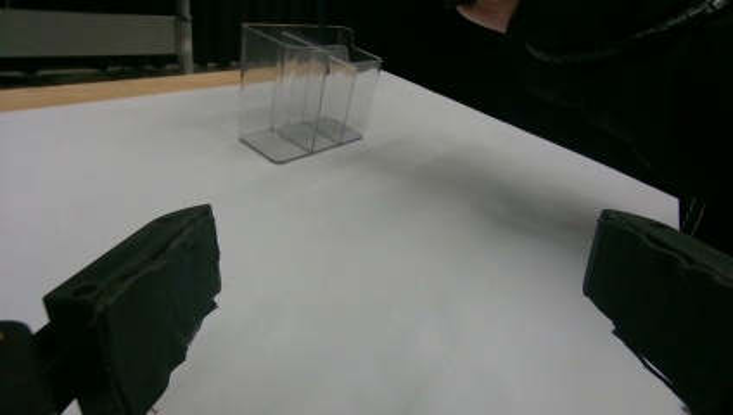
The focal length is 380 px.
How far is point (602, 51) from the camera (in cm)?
28.4
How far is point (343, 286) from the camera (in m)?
0.232
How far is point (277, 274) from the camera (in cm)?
22.8
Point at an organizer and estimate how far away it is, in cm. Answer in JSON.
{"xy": [308, 75], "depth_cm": 30.4}
